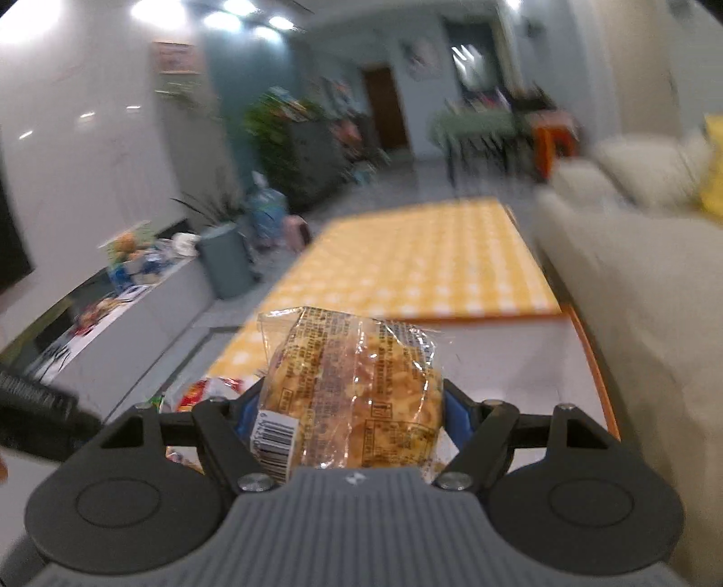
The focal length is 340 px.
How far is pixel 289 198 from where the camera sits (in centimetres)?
311.6

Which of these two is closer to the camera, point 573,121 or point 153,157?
point 153,157

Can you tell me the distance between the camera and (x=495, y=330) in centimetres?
32.7

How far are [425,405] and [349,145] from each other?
5.597 m

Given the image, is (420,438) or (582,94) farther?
(582,94)

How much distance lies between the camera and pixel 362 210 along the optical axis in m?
2.929

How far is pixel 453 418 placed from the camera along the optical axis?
0.347 feet

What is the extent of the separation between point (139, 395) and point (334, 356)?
1488 mm

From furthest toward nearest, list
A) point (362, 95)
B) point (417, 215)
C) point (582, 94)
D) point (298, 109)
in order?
point (362, 95) > point (298, 109) > point (582, 94) > point (417, 215)

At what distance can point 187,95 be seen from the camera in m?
1.937

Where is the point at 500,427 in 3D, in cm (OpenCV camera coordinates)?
(3.6, 3.1, 7.6)

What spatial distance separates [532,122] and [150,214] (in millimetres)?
3001

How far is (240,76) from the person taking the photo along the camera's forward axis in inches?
99.62

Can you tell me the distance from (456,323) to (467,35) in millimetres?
5494

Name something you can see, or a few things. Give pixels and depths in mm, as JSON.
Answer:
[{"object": "wrapped bread", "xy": [357, 393], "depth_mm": 107}]

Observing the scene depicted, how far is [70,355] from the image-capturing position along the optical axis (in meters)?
1.019

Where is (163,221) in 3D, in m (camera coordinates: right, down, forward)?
(-1.205, -0.511, 1.802)

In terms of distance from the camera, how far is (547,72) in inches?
93.04
